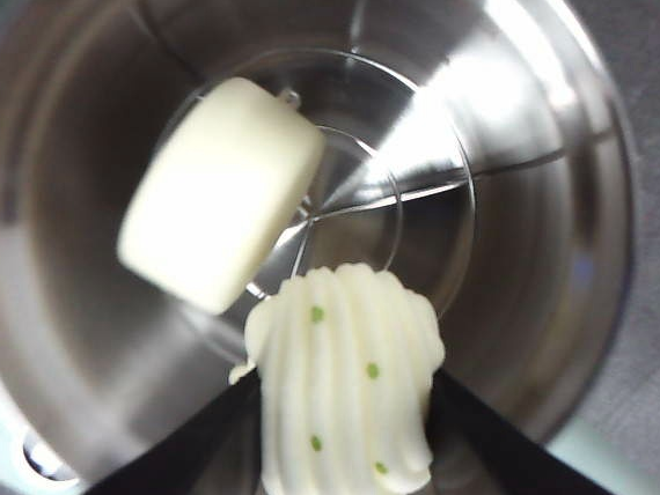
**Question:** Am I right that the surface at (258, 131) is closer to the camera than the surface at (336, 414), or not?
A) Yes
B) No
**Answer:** B)

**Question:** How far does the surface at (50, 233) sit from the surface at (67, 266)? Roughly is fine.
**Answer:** 1 cm

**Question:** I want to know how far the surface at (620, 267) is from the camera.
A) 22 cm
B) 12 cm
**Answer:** B)

